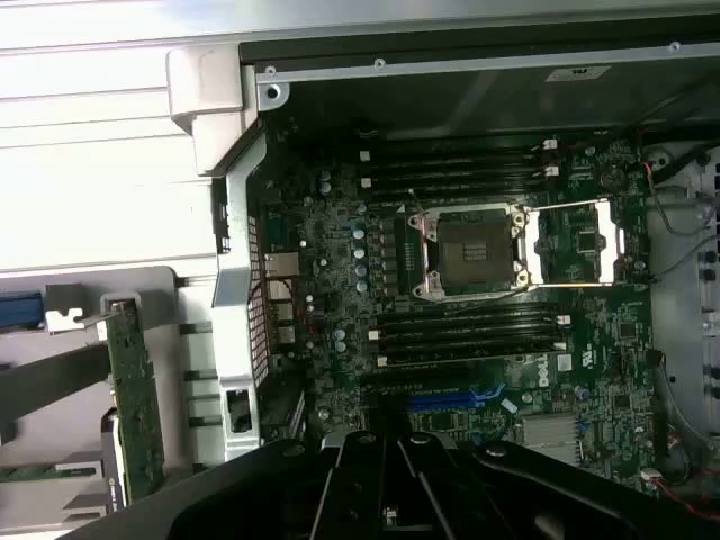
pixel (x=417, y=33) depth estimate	0.200 meters
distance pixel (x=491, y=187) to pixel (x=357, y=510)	0.312 meters
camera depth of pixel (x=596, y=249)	0.353 meters
